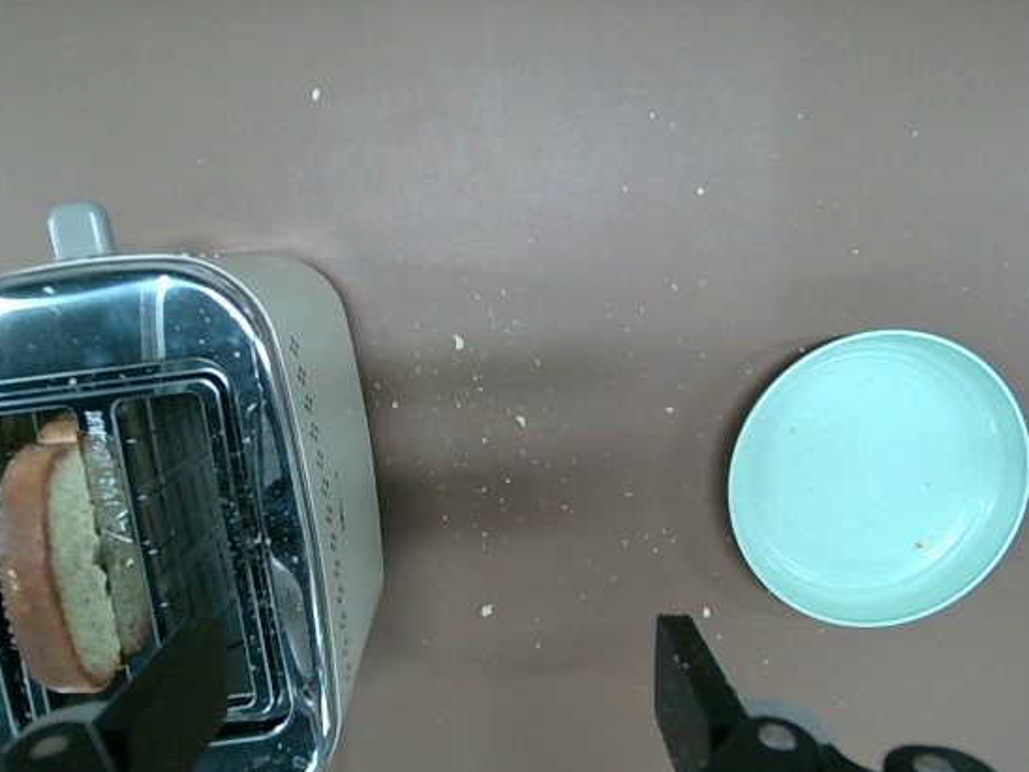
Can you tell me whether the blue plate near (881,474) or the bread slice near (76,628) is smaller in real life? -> the bread slice
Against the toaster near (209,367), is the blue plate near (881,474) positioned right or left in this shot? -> right
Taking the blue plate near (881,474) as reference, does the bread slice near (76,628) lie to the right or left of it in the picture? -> left
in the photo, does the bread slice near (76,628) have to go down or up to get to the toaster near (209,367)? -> up
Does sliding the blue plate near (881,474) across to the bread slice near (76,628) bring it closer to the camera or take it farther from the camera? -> closer
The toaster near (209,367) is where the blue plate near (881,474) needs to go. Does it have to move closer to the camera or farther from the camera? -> closer
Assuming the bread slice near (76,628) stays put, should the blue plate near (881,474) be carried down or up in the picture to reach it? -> down
